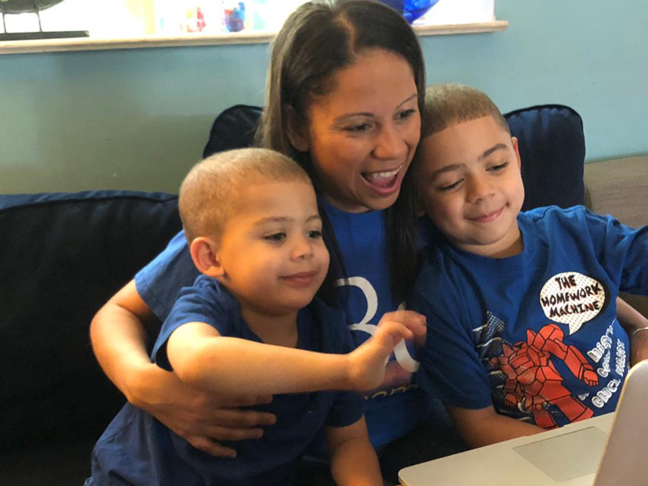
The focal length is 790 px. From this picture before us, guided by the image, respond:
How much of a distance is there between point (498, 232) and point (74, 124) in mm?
934

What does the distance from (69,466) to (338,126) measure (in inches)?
29.6

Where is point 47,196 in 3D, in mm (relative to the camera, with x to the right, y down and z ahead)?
(-488, -82, 1423)

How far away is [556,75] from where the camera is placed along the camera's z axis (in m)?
2.16

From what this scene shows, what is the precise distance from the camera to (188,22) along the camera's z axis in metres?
1.82

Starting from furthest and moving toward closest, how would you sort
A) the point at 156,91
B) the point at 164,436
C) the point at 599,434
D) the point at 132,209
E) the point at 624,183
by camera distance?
1. the point at 624,183
2. the point at 156,91
3. the point at 132,209
4. the point at 164,436
5. the point at 599,434

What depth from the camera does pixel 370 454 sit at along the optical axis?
112 cm

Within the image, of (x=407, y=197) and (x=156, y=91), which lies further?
(x=156, y=91)

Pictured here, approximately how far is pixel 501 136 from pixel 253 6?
37.1 inches

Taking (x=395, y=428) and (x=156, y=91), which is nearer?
(x=395, y=428)

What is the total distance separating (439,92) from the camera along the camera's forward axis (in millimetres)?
1235

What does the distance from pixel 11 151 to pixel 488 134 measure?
3.21 ft

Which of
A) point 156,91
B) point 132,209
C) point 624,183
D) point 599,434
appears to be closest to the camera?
point 599,434

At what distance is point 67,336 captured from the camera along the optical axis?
1.35 metres

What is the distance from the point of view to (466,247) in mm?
1230

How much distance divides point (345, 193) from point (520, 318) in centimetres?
32

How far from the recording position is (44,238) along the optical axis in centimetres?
137

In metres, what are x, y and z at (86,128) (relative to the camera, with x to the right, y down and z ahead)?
(-0.49, -0.24, 1.66)

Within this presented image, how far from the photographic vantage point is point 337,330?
1.11 metres

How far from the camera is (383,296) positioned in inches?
48.4

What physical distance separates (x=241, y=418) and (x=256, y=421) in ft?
0.07

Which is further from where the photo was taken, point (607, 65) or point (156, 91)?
point (607, 65)

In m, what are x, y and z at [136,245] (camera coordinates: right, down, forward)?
(-0.33, 0.00, 1.39)
